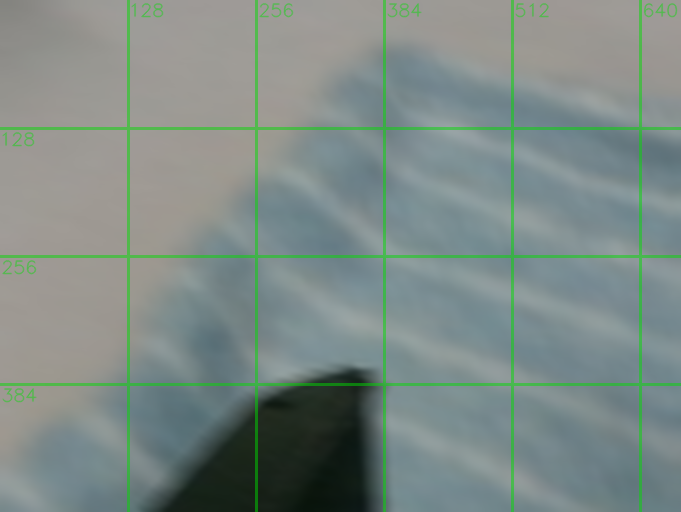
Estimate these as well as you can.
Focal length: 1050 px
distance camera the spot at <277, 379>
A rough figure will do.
Its depth is about 8 in.
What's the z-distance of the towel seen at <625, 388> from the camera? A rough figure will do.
Approximately 7 in.
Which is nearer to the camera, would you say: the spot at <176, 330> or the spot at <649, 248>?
The spot at <649, 248> is the nearer one.
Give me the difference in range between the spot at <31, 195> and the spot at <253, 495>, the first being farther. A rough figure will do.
The spot at <31, 195> sits 7 in further back.
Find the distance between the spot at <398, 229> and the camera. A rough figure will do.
The camera is 8 in from the spot at <398, 229>.
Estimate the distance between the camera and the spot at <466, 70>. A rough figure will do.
9 in from the camera.
